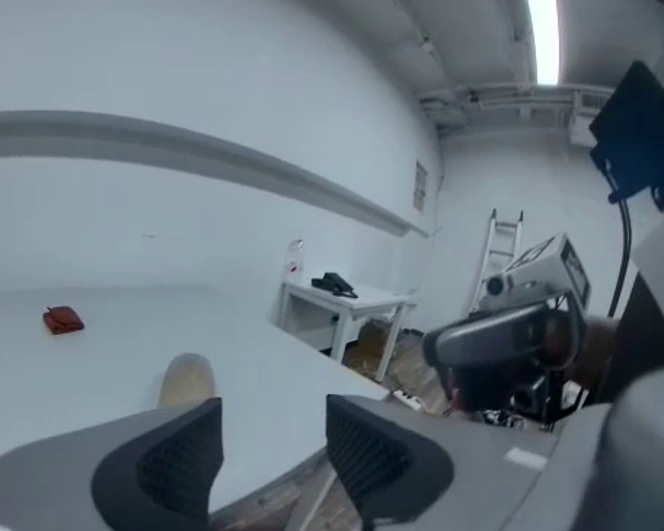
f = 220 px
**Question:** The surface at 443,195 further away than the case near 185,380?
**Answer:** Yes

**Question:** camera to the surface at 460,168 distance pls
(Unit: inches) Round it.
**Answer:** 116 in, roughly.

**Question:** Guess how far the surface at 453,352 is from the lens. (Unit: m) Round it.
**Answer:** Around 0.13 m.

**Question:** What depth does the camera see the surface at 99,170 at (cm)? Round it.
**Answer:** 59 cm or so.

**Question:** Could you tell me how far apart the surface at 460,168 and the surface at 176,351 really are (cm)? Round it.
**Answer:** It's about 370 cm.

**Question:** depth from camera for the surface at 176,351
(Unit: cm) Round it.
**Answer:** The camera is 37 cm from the surface at 176,351.

